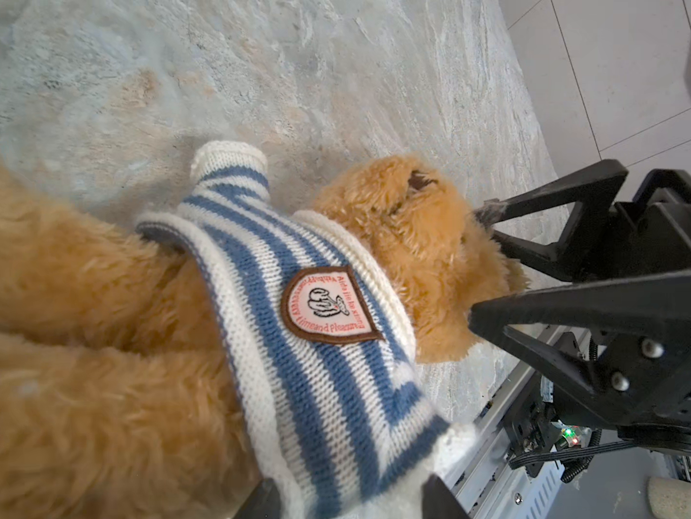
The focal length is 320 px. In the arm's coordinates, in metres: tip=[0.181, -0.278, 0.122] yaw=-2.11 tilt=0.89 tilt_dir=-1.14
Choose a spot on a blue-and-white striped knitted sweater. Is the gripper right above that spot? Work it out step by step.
Blue-and-white striped knitted sweater: pixel (318, 390)
Where the gripper would land: (230, 443)
Error right in the picture: about -0.003 m
Error up in the picture: about 0.028 m
Picture right, in the arm's axes = (cos(yaw), sin(yaw)) = (cos(-2.11), sin(-2.11)) = (-0.513, -0.858)
Picture up, in the arm's axes = (-sin(yaw), cos(yaw)) = (0.858, -0.513)
Move = error right * picture right + error up * picture up = -0.003 * (-0.513, -0.858) + 0.028 * (0.858, -0.513) = (0.026, -0.012) m
Target = tip + move = (0.181, -0.278) + (0.026, -0.012) = (0.207, -0.290) m
Distance to move = sqrt(0.026^2 + (-0.012)^2) = 0.029 m
Lined up (within 0.02 m)? 0.029 >= 0.02, so no
